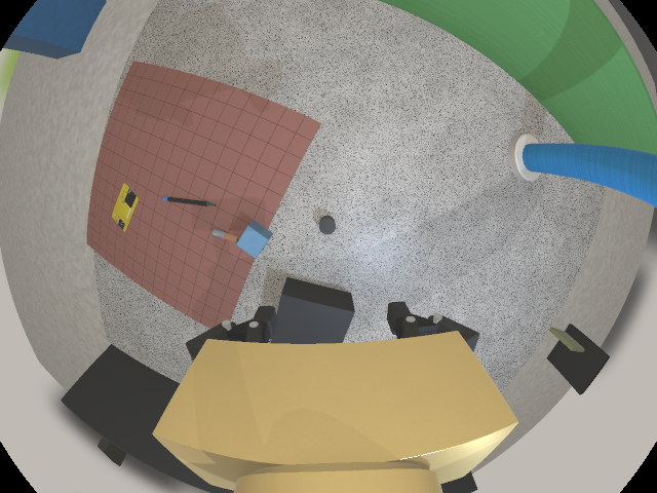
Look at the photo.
Please say distance from gripper finger tip until the box at (312, 313).

22.2 centimetres

relative position of the pen at (188, 201) wrt fingertips in gripper coords

left by 22.9 centimetres, up by 4.2 centimetres, forward by 23.3 centimetres

How much should the end effector move right or left, up or down, and forward or back to get to the cap at (326, 225)?

left by 0.3 centimetres, up by 0.1 centimetres, forward by 21.9 centimetres

How far is the fingertip position from the cube at (254, 238)?

23.2 centimetres

Is the battery at (225, 235) or the surface at (182, 247) nearer my end effector?

the battery at (225, 235)

Left or right of the claw is the surface at (204, 327)?

left

